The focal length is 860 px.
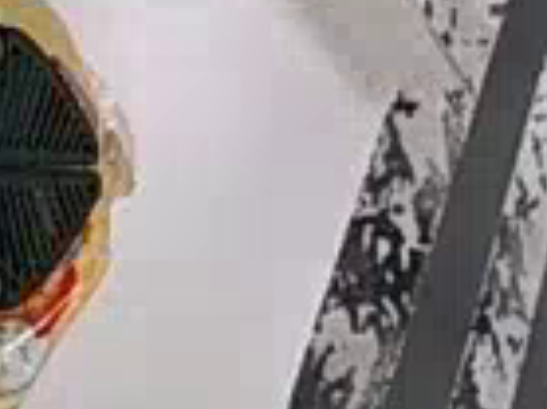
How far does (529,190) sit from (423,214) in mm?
666

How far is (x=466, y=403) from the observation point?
2277 millimetres

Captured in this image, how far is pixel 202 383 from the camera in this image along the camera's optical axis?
35.1 cm

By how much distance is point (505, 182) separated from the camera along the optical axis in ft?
7.850

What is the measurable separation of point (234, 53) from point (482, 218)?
2.015 metres

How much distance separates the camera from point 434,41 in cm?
41.2

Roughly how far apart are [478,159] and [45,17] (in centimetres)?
205.7

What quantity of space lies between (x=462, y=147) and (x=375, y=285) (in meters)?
0.510

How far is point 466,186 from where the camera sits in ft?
7.203

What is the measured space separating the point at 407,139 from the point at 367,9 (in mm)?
1574

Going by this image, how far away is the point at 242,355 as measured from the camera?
0.369m

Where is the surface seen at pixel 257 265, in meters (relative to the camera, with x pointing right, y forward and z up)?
(-0.006, 0.374, -0.026)

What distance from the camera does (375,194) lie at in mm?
1850

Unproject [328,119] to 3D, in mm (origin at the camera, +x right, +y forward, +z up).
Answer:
(27, 407, 41)

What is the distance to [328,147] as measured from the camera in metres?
0.408

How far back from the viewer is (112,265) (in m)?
0.311

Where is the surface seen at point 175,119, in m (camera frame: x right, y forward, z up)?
(-0.036, 0.331, 0.033)

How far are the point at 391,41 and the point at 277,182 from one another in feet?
0.311
